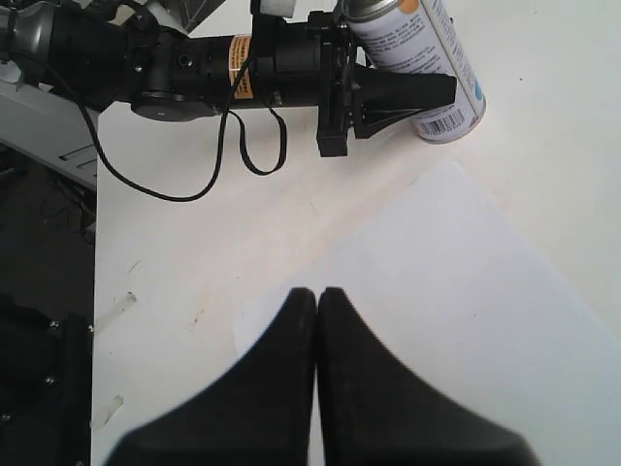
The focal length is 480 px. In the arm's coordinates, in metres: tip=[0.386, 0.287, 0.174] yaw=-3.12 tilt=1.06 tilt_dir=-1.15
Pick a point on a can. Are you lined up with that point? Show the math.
Can: at (408, 36)
Spot straight below the gripper: (511, 444)
Offset right in the image ~ 0.008 m, ignoring height (the point only appears left of the landing spot because of the viewpoint)
Offset up in the image ~ 0.229 m
Image right, in the arm's axes = (cos(yaw), sin(yaw)) = (cos(-3.12), sin(-3.12)) = (-1.000, -0.022)
Image up, in the arm's axes = (-sin(yaw), cos(yaw)) = (0.022, -1.000)
Move = offset right * image right + offset up * image up = 0.008 * (-1.000, -0.022) + 0.229 * (0.022, -1.000) = (-0.003, -0.229) m
Goal = tip + move = (0.386, 0.287) + (-0.003, -0.229) = (0.383, 0.058) m
Distance to move = sqrt((-0.003)**2 + (-0.229)**2) = 0.229 m
Lined up (within 0.02 m)? 0.229 >= 0.02, so no
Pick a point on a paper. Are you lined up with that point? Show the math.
Paper: at (456, 293)
Spot straight below the gripper: (511, 444)
Offset right in the image ~ -0.015 m
Offset up in the image ~ 0.089 m
Image right, in the arm's axes = (cos(yaw), sin(yaw)) = (cos(-3.12), sin(-3.12)) = (-1.000, -0.022)
Image up, in the arm's axes = (-sin(yaw), cos(yaw)) = (0.022, -1.000)
Move = offset right * image right + offset up * image up = -0.015 * (-1.000, -0.022) + 0.089 * (0.022, -1.000) = (0.017, -0.089) m
Goal = tip + move = (0.386, 0.287) + (0.017, -0.089) = (0.403, 0.198) m
Distance to move = sqrt(0.017**2 + (-0.089)**2) = 0.091 m
Lined up (within 0.02 m)? 0.091 >= 0.02, so no
